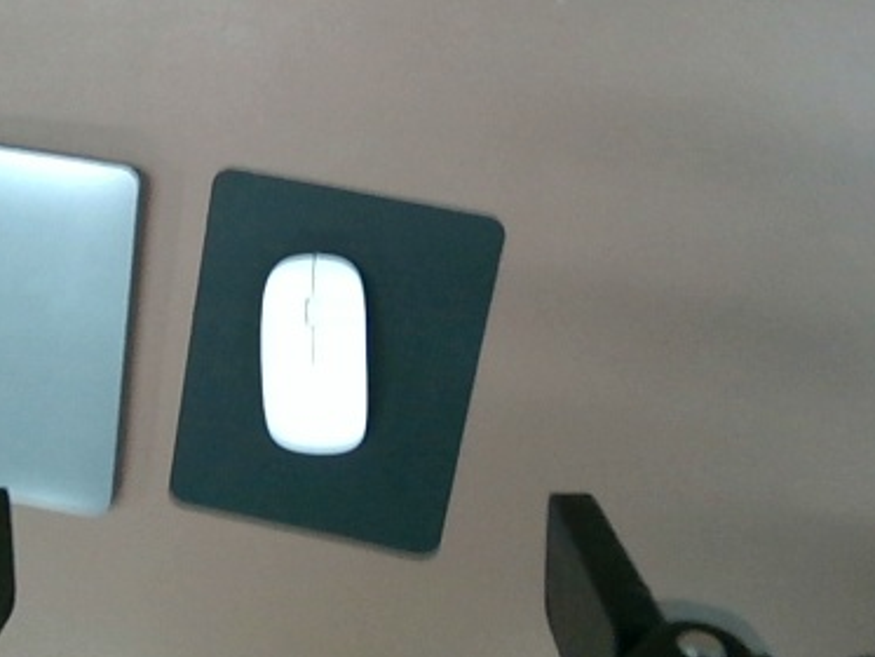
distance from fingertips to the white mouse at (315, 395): 33 cm
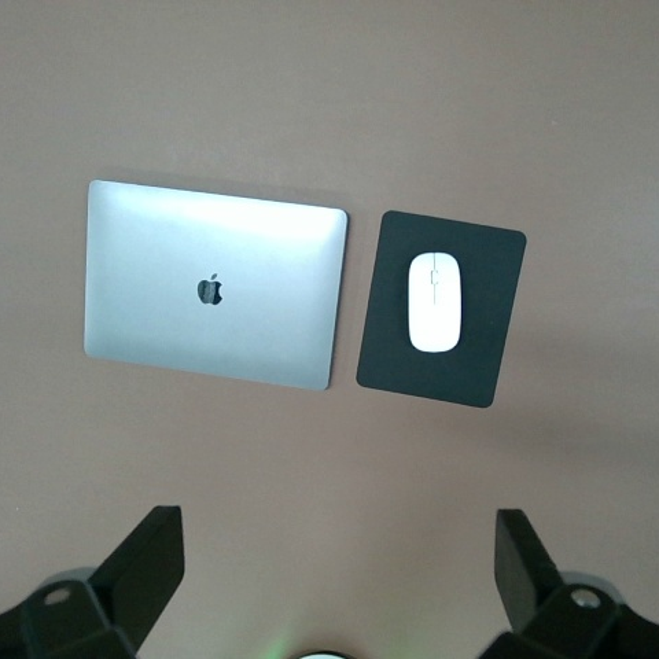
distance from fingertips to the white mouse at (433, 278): 45 cm
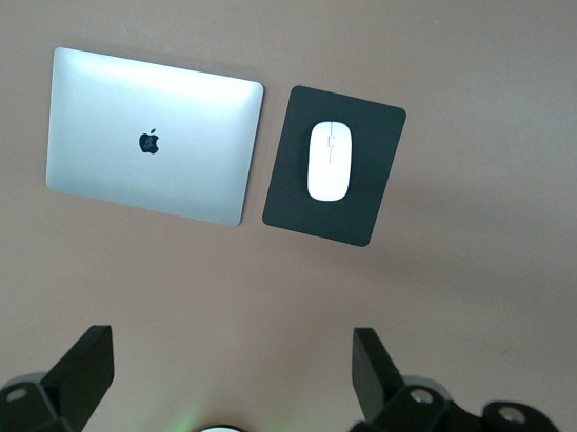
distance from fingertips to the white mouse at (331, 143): 43 cm
